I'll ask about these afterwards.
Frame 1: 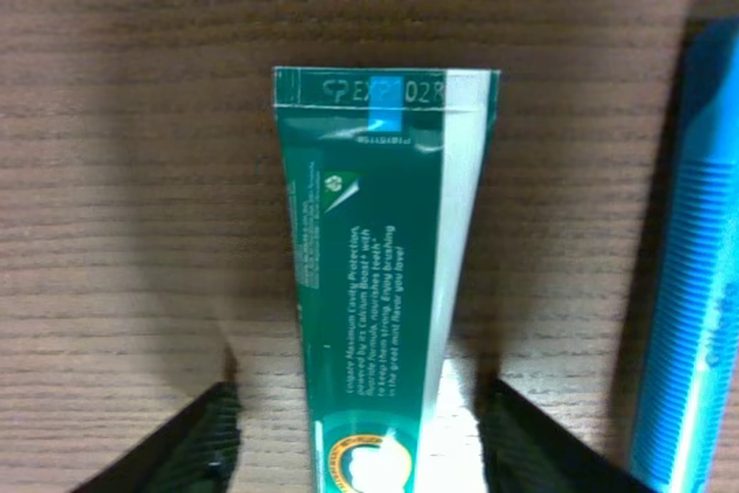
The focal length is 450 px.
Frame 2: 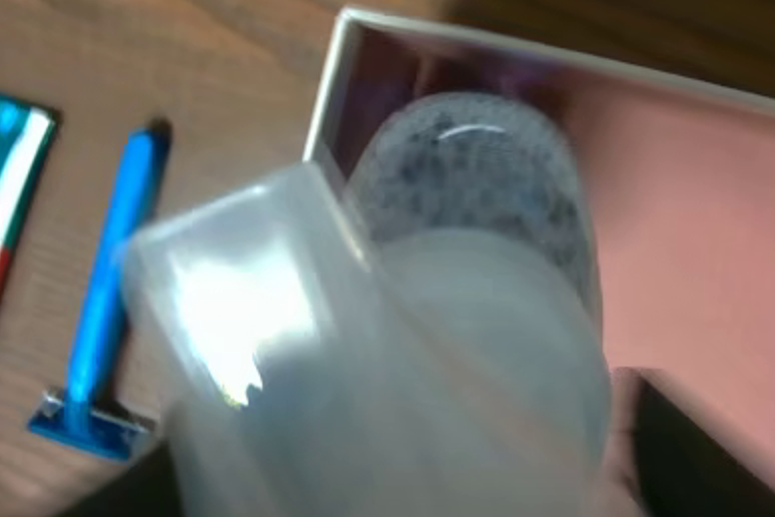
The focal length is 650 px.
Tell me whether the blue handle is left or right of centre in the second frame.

left

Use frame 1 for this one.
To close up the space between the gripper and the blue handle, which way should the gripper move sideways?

right

